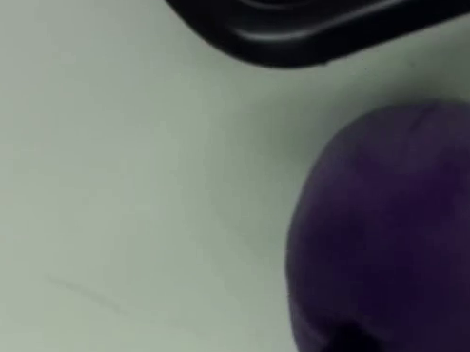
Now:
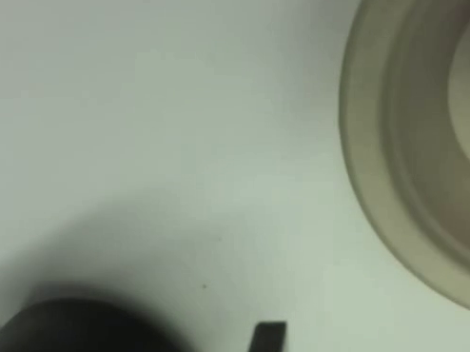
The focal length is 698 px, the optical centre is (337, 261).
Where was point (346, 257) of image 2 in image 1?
out of view
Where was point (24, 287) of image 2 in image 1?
out of view
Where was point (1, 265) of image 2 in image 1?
out of view
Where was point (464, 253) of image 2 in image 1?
out of view
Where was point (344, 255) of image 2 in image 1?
out of view
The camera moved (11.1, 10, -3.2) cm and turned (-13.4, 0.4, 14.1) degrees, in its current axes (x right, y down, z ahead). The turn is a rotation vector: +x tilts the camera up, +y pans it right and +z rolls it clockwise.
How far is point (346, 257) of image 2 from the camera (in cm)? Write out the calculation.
In image 1: out of view, so can't triangulate
Depth ≈ 29.9 cm
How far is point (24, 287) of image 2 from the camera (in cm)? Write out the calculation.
In image 1: out of view, so can't triangulate
Depth ≈ 33.3 cm
